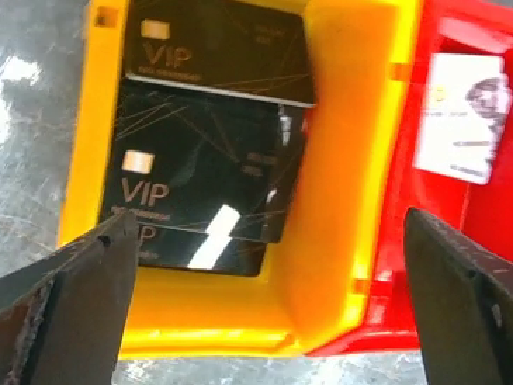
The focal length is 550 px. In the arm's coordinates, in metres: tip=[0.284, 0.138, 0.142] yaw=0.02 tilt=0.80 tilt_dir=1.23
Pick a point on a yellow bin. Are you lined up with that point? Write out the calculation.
Yellow bin: at (307, 298)
Where the gripper would land if lowered straight down: (193, 169)
Offset right in the picture ~ 0.048 m
Offset up in the picture ~ -0.060 m
Picture right, in the arm's axes = (cos(yaw), sin(yaw)) = (cos(0.02), sin(0.02)) = (1.000, 0.020)
Picture up, in the arm's axes = (-sin(yaw), cos(yaw)) = (-0.020, 1.000)
Move = offset right * picture right + offset up * picture up = 0.048 * (1.000, 0.020) + (-0.060) * (-0.020, 1.000) = (0.049, -0.059) m
Target = tip + move = (0.284, 0.138) + (0.049, -0.059) = (0.333, 0.079) m
Length of the move = sqrt(0.049**2 + (-0.059)**2) = 0.077 m
Lined up (within 0.02 m)? 0.077 >= 0.02, so no
